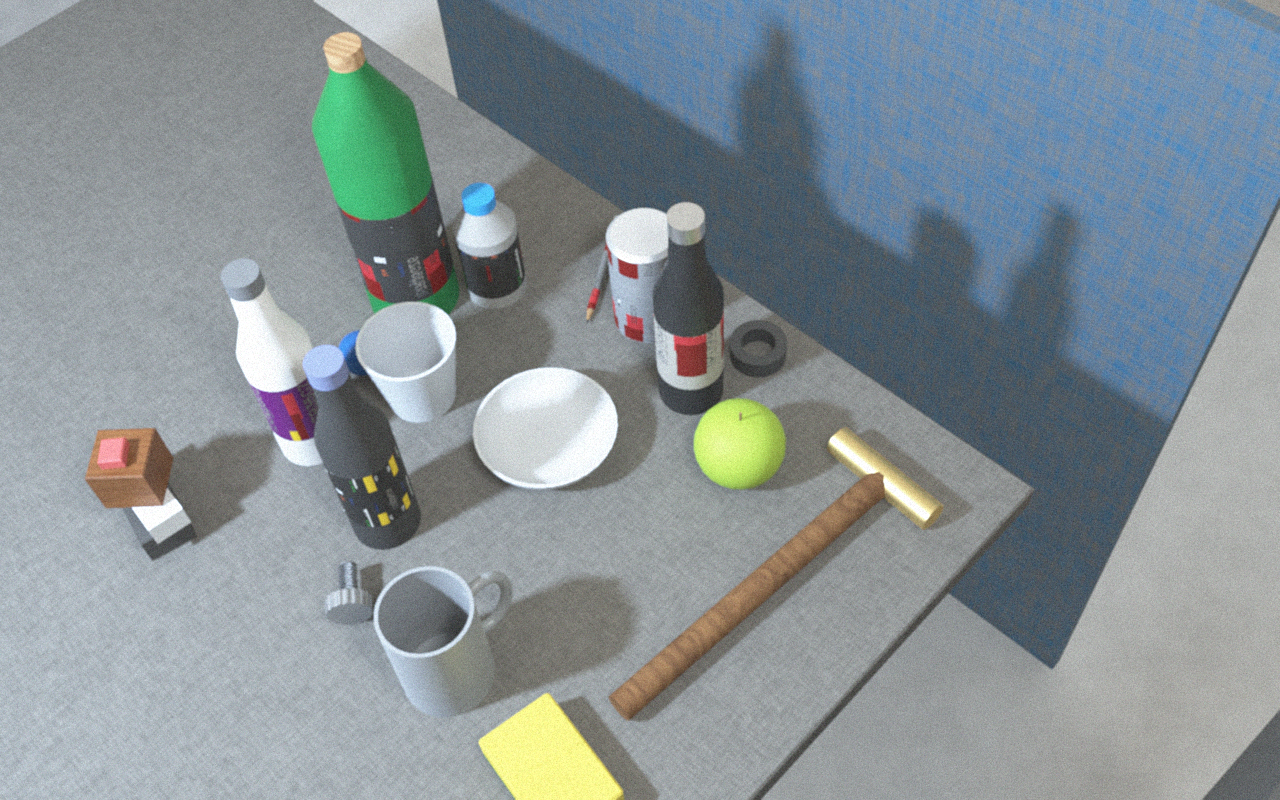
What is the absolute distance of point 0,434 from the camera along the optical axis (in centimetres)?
125.2

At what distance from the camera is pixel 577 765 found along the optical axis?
3.321 ft

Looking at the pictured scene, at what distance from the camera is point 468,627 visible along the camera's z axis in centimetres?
98.8

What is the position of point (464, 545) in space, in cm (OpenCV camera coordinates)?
(-15.1, 12.5, 115.8)

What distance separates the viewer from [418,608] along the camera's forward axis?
3.480ft

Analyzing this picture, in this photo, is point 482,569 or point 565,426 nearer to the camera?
point 482,569

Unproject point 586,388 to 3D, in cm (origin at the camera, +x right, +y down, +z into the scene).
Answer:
(-4.9, -1.0, 121.9)

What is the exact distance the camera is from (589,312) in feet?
4.241

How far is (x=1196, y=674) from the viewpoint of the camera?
2004 mm

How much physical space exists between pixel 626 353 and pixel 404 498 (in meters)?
0.267

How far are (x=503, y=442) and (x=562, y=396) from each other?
69 mm

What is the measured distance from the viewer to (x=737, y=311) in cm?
129.3

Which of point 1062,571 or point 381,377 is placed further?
point 1062,571

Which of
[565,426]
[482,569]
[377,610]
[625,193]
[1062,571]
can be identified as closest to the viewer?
[377,610]

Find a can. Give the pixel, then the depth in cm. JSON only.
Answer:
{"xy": [636, 269], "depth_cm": 118.5}

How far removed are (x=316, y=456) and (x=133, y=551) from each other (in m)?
0.175

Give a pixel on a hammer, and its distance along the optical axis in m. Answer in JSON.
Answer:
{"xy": [782, 566], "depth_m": 1.103}

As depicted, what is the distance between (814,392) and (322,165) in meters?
0.592

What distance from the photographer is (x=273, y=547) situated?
1.167m
